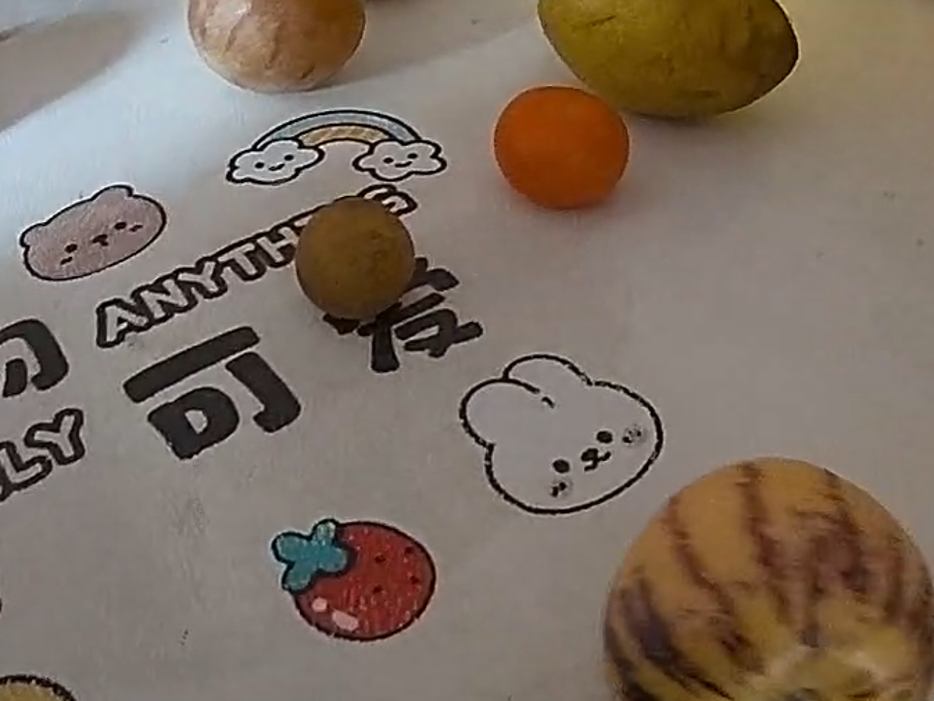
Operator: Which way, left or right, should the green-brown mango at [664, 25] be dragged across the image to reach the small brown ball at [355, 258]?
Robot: Left
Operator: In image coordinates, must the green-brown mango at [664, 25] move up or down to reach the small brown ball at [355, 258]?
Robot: Down
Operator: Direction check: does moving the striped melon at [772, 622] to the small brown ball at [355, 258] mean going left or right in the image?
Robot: Left
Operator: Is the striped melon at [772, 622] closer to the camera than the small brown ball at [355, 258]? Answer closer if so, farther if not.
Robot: Closer
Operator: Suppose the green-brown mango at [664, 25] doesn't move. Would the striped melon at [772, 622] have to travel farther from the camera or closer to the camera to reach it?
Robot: Farther
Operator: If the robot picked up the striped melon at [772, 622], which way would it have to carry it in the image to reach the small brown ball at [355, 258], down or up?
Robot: Up
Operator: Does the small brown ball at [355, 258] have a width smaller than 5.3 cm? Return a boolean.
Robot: True
